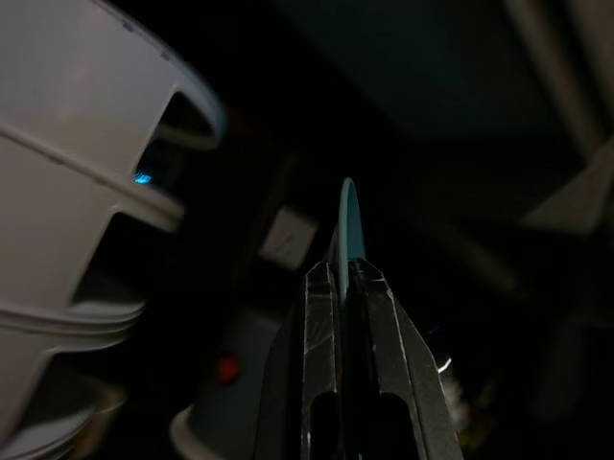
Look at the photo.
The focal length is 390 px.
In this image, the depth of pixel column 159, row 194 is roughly 317 millimeters.
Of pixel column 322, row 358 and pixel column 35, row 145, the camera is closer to pixel column 322, row 358.
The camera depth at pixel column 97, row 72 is 259 millimeters.
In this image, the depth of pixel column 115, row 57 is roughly 266 millimeters.
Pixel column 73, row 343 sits 288 millimeters from the camera.
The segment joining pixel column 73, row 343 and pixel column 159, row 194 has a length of 129 millimeters.
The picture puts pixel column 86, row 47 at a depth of 253 millimeters.
